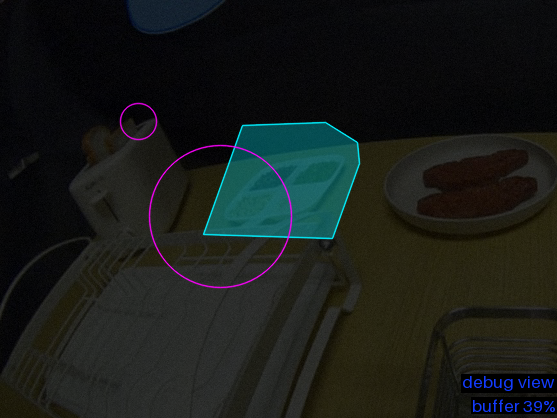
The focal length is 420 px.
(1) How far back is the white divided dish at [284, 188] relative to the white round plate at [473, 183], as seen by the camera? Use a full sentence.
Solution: The white divided dish at [284, 188] is farther from the camera than the white round plate at [473, 183] by 16.0 cm.
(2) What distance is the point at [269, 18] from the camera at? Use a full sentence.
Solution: As far as I can tell, the point at [269, 18] is 68.9 cm from the camera.
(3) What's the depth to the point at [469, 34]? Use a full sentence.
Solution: Measured from the camera, the point at [469, 34] is 57.0 cm away.
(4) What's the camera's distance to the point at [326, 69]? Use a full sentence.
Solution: The camera depth at the point at [326, 69] is 70.1 cm.
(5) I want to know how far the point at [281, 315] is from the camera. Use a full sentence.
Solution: The estimated depth of the point at [281, 315] from the camera is 29.3 cm.
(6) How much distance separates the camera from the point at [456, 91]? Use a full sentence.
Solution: The depth of the point at [456, 91] is 62.7 cm.
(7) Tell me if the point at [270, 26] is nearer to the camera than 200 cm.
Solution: yes
